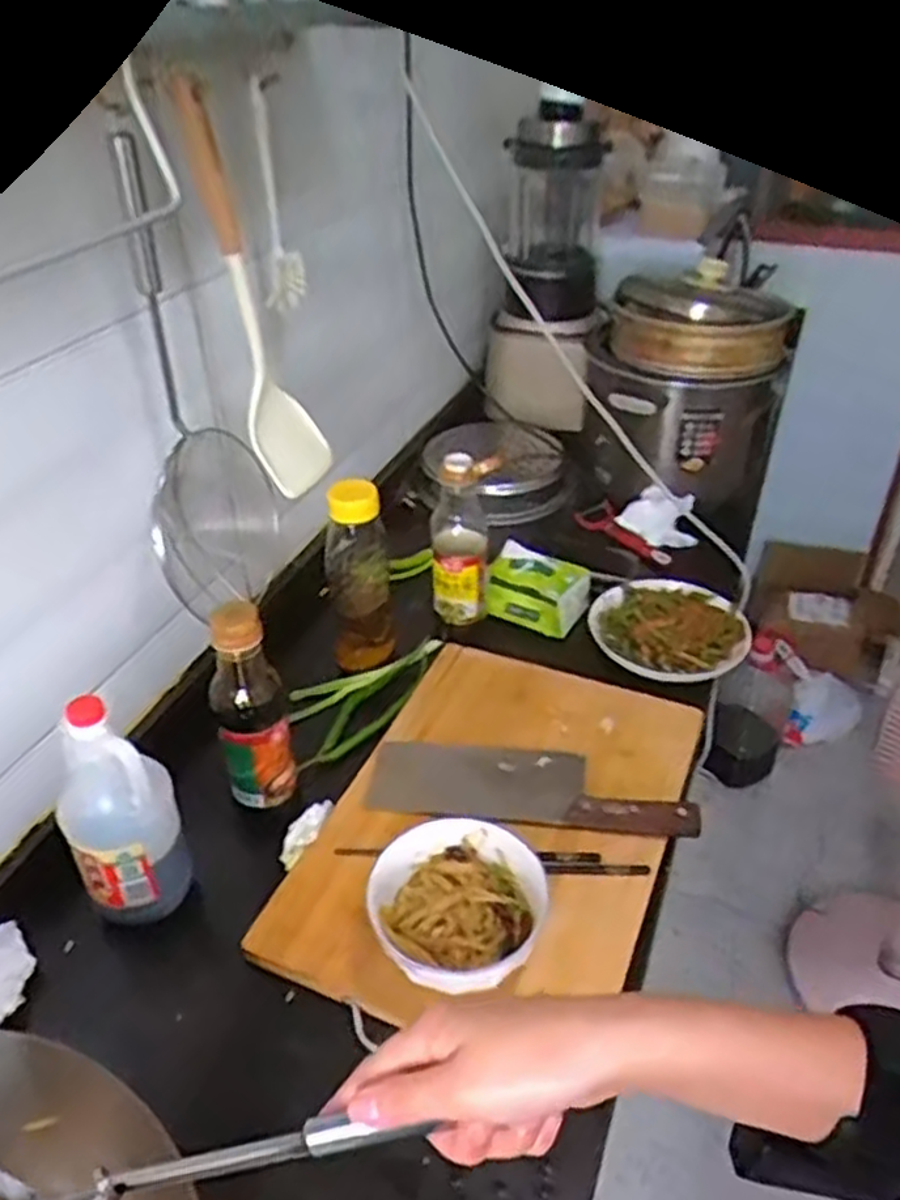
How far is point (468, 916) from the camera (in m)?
0.655
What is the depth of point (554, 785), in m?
0.811
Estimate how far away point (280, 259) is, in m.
0.800
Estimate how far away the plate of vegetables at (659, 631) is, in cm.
99.7
